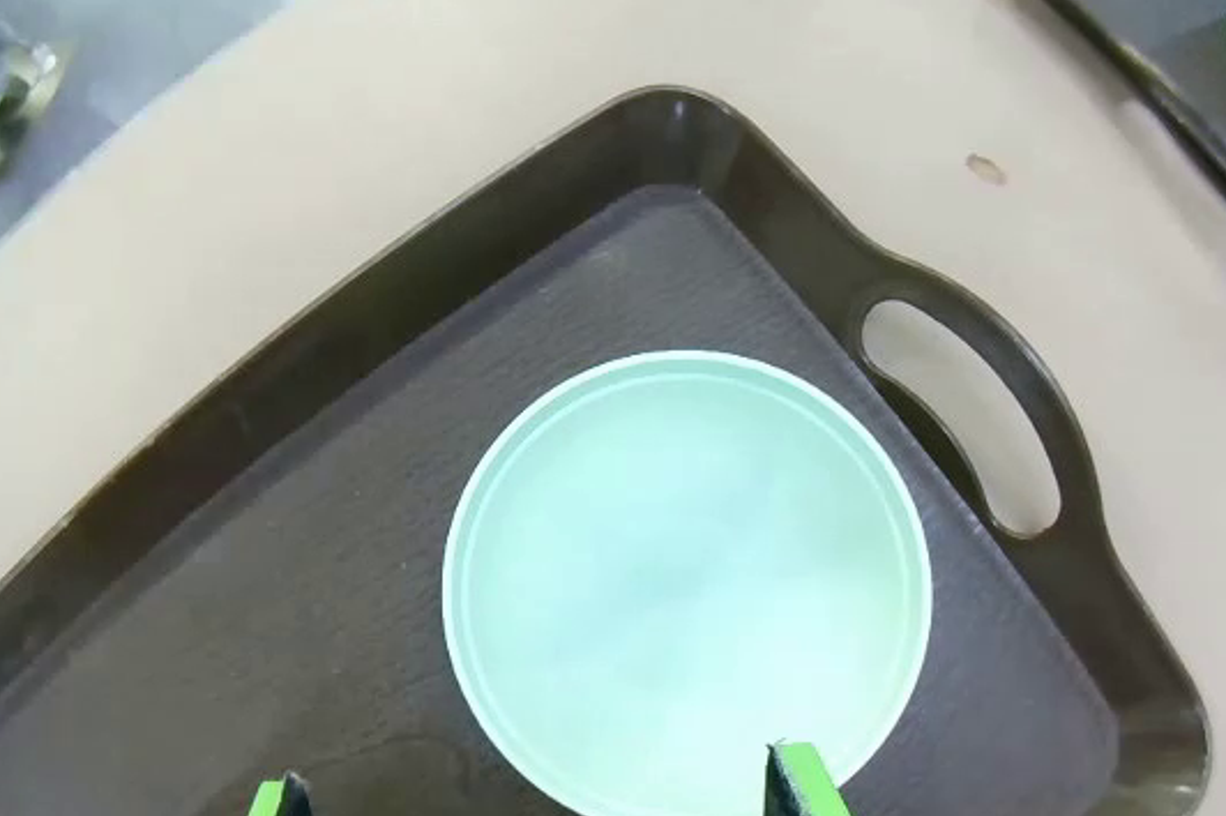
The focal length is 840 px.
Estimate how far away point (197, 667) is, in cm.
24.6
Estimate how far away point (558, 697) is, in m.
0.191
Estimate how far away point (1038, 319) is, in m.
0.253
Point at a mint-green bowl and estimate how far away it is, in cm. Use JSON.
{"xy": [685, 593], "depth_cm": 19.8}
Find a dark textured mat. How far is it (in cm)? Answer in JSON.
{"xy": [238, 630], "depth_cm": 24.7}
